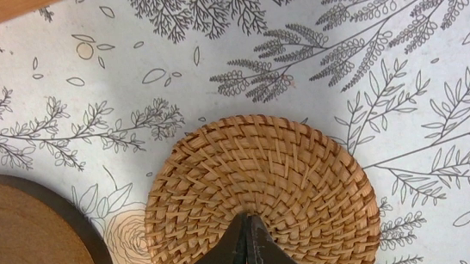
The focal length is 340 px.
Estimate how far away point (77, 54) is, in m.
0.146
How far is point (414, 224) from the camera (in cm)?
15.1
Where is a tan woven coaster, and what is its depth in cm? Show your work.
Pixel: (269, 168)
Edge pixels: (149, 196), (374, 197)
Size in the image = sqrt((374 - 149)^2 + (197 - 196)^2) = 225 px
Real size ≈ 10.0 cm
Depth = focal length * real size / size in the image = 340 * 10.0 / 225 = 15.1 cm
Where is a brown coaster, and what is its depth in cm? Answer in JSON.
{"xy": [28, 232], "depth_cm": 15.8}
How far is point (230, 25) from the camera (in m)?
0.137
